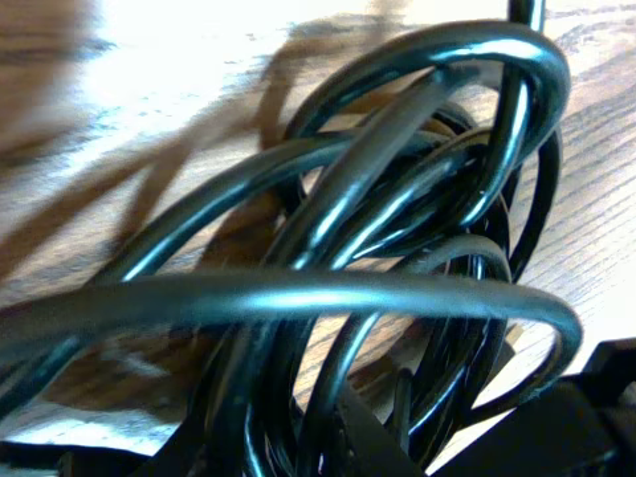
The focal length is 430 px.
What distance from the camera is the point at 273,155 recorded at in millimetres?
70

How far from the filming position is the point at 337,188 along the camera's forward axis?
0.061 metres

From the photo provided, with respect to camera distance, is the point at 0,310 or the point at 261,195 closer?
the point at 0,310

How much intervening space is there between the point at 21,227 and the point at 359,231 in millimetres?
51

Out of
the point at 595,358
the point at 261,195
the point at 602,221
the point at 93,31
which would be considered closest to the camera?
the point at 93,31

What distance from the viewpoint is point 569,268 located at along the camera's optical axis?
7.22 inches

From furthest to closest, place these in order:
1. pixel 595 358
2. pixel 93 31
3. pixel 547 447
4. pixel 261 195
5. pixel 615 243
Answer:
pixel 615 243 → pixel 595 358 → pixel 547 447 → pixel 261 195 → pixel 93 31

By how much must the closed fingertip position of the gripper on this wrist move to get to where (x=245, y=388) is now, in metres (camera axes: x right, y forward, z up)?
(-0.005, -0.021, 0.008)

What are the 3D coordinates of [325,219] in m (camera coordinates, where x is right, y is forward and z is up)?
(0.001, 0.061, 0.003)

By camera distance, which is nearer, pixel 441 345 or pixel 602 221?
pixel 441 345

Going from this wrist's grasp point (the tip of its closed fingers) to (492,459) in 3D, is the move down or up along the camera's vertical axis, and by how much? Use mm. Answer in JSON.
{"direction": "down", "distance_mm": 17}

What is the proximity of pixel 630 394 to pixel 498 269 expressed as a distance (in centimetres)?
5.0

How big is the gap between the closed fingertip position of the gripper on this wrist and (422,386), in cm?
5.7

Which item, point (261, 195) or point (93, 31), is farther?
point (261, 195)

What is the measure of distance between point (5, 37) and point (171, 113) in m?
0.022

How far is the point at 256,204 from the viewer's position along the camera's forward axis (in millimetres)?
80

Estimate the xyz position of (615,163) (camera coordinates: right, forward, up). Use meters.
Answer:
(0.108, 0.164, 0.027)

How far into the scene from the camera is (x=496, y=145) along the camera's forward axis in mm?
83

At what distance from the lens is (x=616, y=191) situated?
176 millimetres

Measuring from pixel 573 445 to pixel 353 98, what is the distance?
0.295 feet

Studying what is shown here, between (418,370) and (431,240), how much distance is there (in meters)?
0.060

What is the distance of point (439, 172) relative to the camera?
81mm

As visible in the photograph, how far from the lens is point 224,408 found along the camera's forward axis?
7.2 centimetres

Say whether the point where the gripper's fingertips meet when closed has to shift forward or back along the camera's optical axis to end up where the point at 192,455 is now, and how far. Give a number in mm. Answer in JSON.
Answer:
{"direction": "back", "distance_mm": 37}

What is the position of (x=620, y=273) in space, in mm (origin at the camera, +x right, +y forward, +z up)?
(153, 228, -18)

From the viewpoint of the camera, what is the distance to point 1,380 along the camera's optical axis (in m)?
0.062

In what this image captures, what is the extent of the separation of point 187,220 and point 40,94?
0.083 feet
